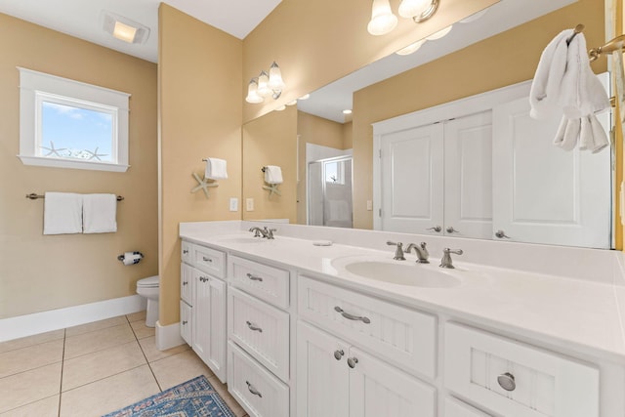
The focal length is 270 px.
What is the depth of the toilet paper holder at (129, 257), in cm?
259.2
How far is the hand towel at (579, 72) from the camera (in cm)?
65.9
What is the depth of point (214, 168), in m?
2.168
